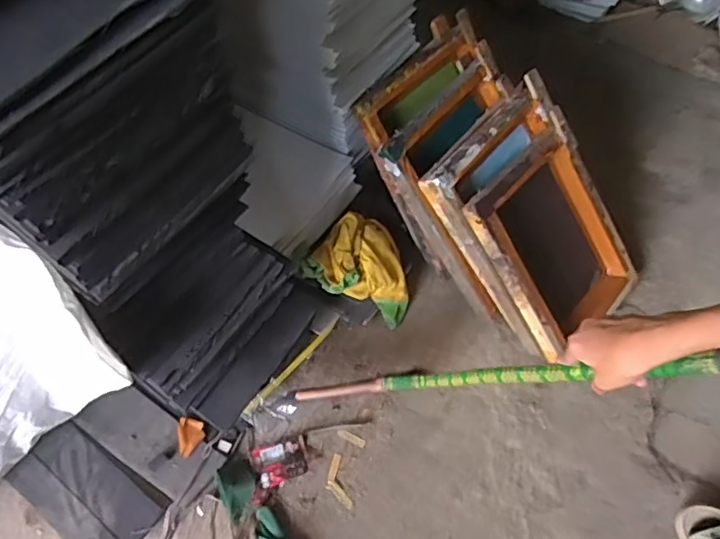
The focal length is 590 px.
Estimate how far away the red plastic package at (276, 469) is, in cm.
112.9
